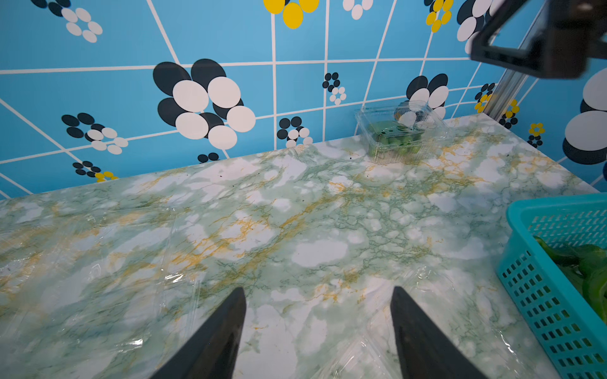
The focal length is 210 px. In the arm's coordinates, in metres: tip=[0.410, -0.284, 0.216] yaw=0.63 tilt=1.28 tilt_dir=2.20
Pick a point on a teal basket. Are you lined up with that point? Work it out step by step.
Teal basket: pixel (538, 300)
Where the gripper would land if lowered vertically: (309, 368)
Error right in the picture ≈ 0.254 m
Error up in the picture ≈ 0.048 m
Picture right, in the arm's axes = (cos(yaw), sin(yaw)) = (cos(0.63), sin(0.63)) = (0.808, 0.589)
Picture up, in the arm's axes = (-sin(yaw), cos(yaw)) = (-0.589, 0.808)
Move = error right × picture right + error up × picture up = 0.254 × (0.808, 0.589) + 0.048 × (-0.589, 0.808) = (0.177, 0.188) m
Target = tip + move = (0.410, -0.284) + (0.177, 0.188) = (0.587, -0.096) m
Length of the move = √(0.177² + 0.188²) = 0.258 m
Lined up (within 0.02 m)? 0.258 ≥ 0.02, so no
